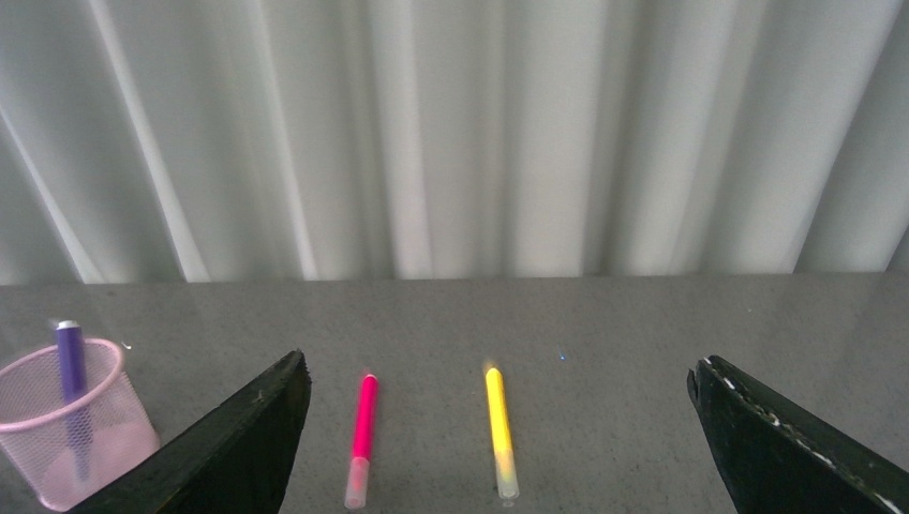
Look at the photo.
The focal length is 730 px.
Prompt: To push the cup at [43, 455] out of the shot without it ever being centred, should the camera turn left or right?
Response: right

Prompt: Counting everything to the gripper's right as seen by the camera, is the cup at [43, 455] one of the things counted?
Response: no

